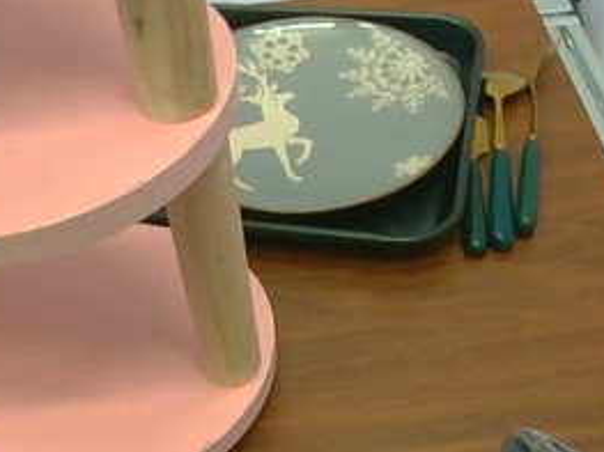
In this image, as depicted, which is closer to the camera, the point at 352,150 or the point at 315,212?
the point at 315,212

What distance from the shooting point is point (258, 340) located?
44.3 centimetres

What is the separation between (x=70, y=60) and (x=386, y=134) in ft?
0.92

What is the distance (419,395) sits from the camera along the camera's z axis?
18.52 inches

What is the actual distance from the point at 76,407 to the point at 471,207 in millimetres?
263

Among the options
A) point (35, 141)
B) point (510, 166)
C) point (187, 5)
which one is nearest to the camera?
point (187, 5)

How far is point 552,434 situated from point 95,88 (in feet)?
0.91

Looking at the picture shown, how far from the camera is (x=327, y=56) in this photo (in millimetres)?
676

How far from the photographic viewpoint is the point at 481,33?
665mm

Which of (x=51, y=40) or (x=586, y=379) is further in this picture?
(x=586, y=379)

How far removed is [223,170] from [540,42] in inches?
16.26

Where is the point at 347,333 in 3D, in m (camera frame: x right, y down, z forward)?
(0.025, 0.061, 0.503)

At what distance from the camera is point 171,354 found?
1.511ft

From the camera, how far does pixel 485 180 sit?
0.58 metres

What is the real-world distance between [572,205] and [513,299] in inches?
3.46

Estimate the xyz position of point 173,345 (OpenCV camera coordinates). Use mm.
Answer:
(-67, 62, 466)

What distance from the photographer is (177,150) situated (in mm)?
318

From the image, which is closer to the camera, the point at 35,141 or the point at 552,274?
the point at 35,141

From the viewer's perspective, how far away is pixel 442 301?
518mm

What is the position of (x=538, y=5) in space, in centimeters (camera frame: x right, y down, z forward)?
(18.9, -17.5, 76.5)

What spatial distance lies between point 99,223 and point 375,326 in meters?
0.24

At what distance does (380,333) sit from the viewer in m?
0.50

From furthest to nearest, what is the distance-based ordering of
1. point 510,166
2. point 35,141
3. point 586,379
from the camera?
point 510,166 → point 586,379 → point 35,141
